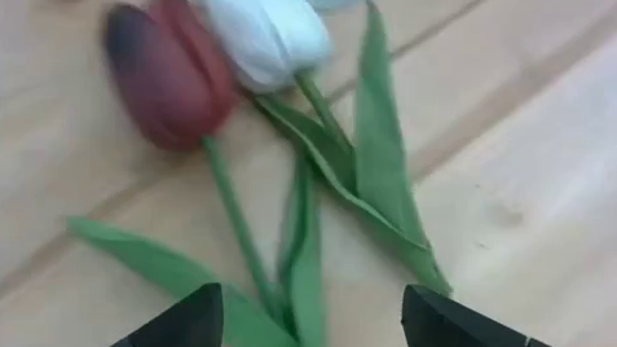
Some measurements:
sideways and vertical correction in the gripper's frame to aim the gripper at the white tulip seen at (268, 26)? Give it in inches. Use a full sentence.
It's 0.5 inches to the left and 2.8 inches up in the gripper's frame.

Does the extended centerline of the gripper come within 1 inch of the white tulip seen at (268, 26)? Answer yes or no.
no

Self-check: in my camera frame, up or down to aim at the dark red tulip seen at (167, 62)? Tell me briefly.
Needs to go up.

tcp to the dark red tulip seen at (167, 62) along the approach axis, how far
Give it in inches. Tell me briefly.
The dark red tulip seen at (167, 62): 1.5 inches.

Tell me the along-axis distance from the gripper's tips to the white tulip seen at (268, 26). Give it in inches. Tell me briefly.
It's 1.9 inches.

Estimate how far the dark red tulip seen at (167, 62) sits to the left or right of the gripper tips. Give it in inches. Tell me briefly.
1.7 inches to the left.

